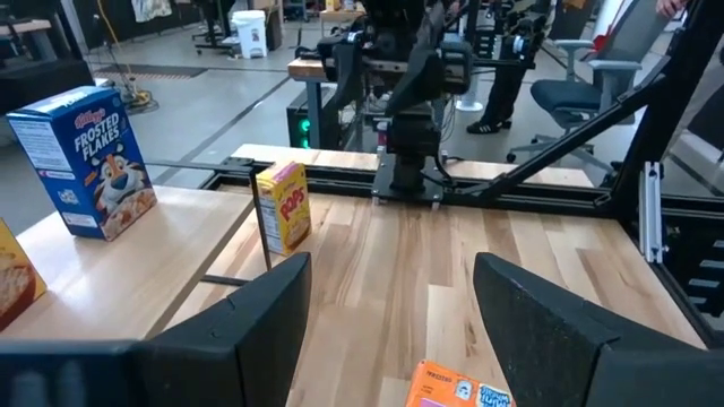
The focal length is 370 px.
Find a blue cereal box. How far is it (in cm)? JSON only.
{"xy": [71, 128], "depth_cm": 29.2}
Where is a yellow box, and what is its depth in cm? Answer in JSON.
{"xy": [283, 179], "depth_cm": 49.8}
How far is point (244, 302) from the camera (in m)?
0.072
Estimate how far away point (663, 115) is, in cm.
52.5
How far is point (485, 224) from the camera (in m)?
0.616
